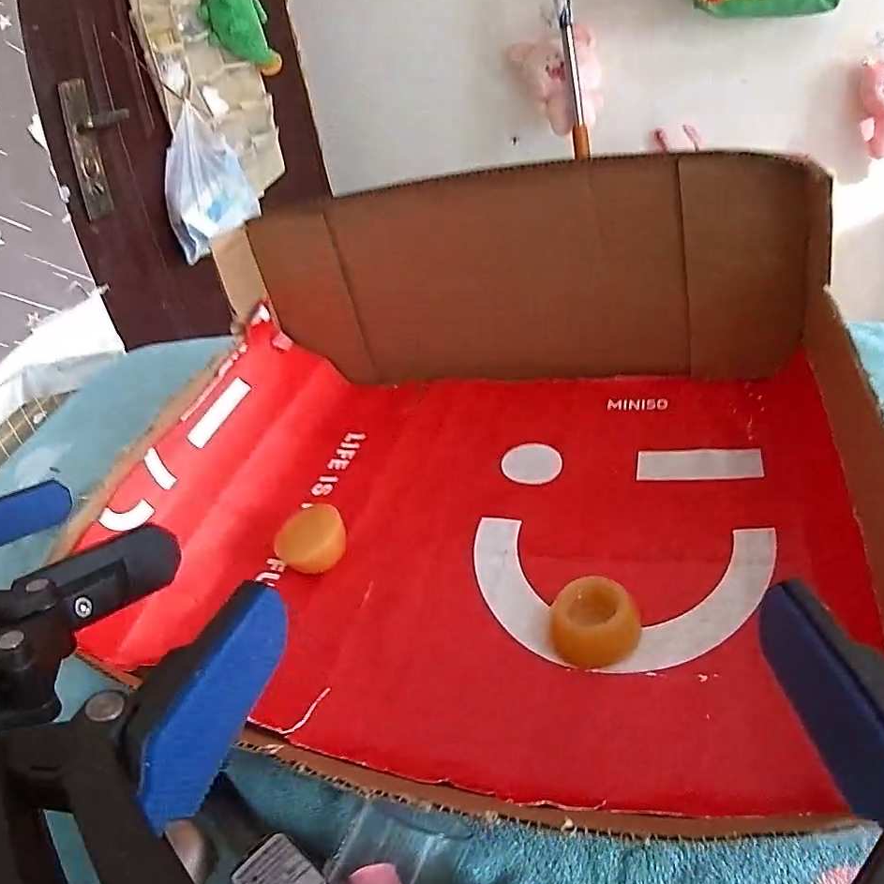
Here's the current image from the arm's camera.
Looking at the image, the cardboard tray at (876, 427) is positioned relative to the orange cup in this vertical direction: up.
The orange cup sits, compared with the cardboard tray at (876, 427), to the left in the photo.
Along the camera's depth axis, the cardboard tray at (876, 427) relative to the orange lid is closer.
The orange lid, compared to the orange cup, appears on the left side in the image.
